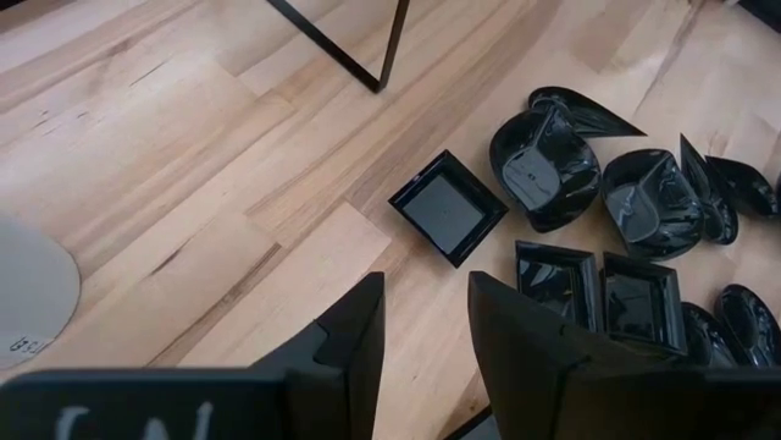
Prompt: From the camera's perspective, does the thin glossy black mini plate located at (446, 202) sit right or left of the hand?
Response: right

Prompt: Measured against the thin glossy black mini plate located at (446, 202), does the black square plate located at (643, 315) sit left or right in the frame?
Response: right

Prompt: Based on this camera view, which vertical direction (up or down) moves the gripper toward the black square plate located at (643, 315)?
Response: down

